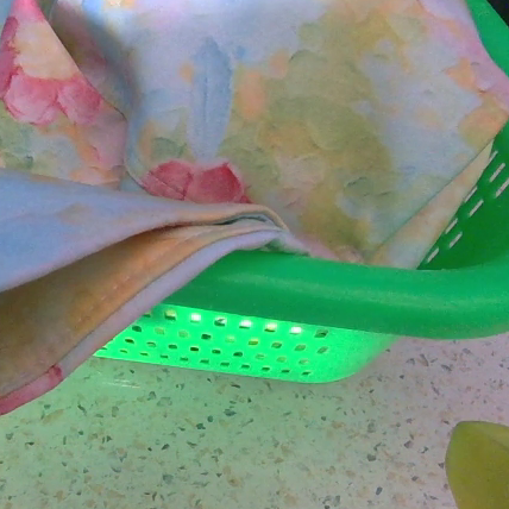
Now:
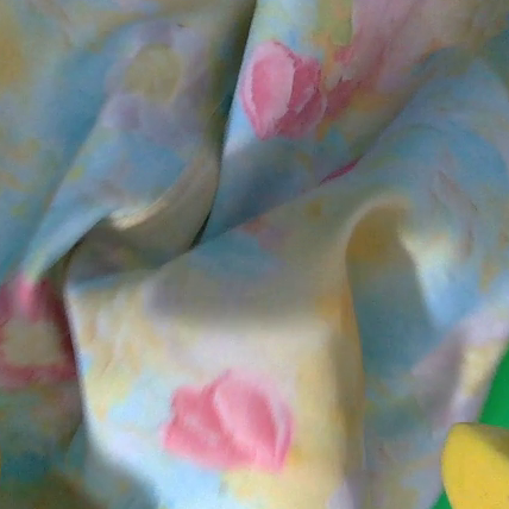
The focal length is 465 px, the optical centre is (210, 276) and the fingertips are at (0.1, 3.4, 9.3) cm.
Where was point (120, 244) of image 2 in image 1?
out of view
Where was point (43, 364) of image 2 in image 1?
[63, 77]
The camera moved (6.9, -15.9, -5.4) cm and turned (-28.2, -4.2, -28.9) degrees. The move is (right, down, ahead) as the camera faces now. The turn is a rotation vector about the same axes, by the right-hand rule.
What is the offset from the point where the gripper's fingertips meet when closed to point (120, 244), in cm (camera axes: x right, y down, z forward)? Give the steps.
Same point in image 1: out of view, so can't triangulate
Depth by eye ~ 14.7 cm
Right of the camera = (x - centre x) * depth / focal length = (120 - 210) * 14.7 / 465 = -2.8 cm
Down from the camera = (y - centre y) * depth / focal length = (244 - 276) * 14.7 / 465 = -1.0 cm
From the fingertips = (right, down, depth) - fingertips = (-2.8, -1.0, 14.7) - (0.1, 3.4, 9.3) = (-2.9, -4.4, 5.4) cm
Is that point where the fingertips would close? no
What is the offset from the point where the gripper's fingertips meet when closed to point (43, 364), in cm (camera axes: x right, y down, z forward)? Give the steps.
Same point in image 1: (63, 77)
Lens distortion: small
Without the rotation = (63, 77) rotated by (28.2, 4.2, 28.9) degrees = (280, -363)
Parallax in y = -363 - 364 = -727 px
Pixels from centre = -363 - 276 = -639 px
Depth = (focal length * move down - pixels from centre * move ahead) / parallax = (465 * (-15.9) - (-639) * (-5.4)) / (-727) = (-7393.5 - 3450.6) / (-727) = -10844.1 / (-727) = 14.9 cm
Right of the camera = (x - centre x) * depth / focal length = (43 - 210) * 14.9 / 465 = -5.4 cm
Down from the camera = (y - centre y) * depth / focal length = (364 - 276) * 14.9 / 465 = 2.8 cm
From the fingertips = (right, down, depth) - fingertips = (-5.4, 2.8, 14.9) - (0.1, 3.4, 9.3) = (-5.5, -0.6, 5.6) cm
Is that point where the fingertips would close? no
